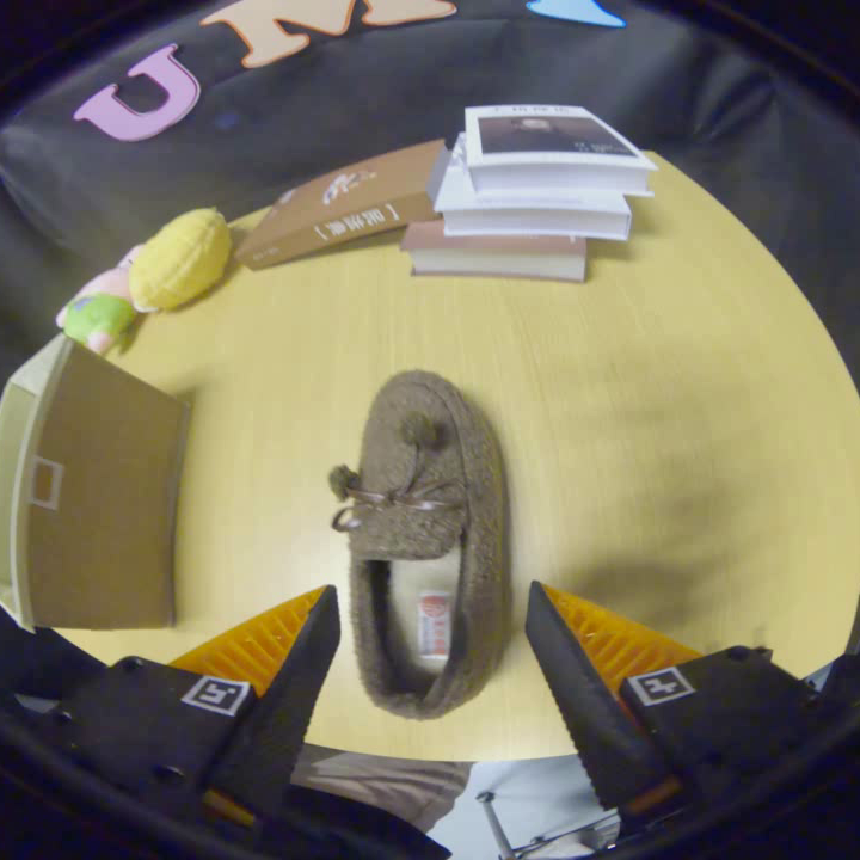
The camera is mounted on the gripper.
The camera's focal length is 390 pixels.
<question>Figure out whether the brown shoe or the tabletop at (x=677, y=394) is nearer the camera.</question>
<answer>Looks like the brown shoe.</answer>
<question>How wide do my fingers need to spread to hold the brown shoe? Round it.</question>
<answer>Around 0.09m across.</answer>
